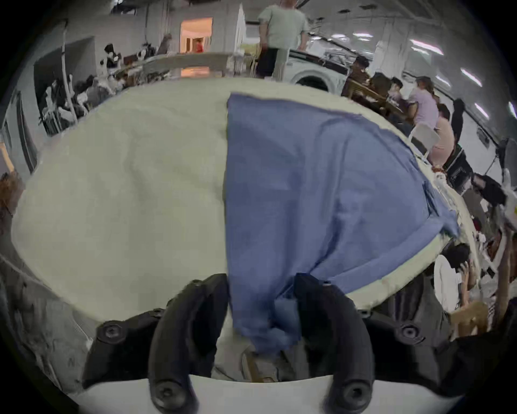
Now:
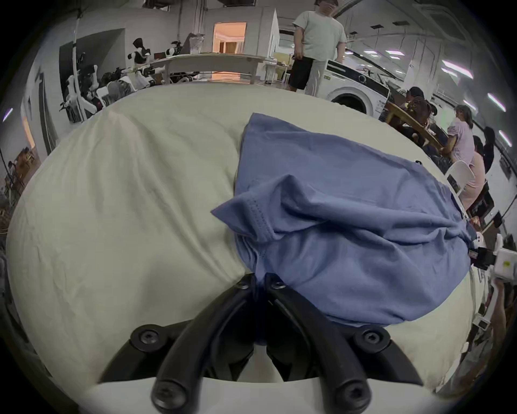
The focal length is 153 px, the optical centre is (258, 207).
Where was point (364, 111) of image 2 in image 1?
[327, 90]
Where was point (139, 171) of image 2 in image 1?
[171, 120]
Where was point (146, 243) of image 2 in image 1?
[188, 138]
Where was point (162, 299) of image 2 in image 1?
[201, 151]
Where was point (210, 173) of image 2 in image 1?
[215, 116]
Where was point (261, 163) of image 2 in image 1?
[240, 112]
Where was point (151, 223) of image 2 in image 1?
[190, 133]
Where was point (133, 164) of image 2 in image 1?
[165, 118]
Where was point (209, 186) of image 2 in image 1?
[216, 120]
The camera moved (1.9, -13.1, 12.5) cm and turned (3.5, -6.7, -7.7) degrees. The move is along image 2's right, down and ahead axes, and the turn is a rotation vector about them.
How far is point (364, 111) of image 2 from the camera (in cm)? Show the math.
In image 1: (327, 90)
Lens distortion: too large to triangulate
Depth ≈ 90.3 cm
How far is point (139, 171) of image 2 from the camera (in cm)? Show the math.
In image 1: (171, 120)
Lens distortion: too large to triangulate
Depth ≈ 13.6 cm
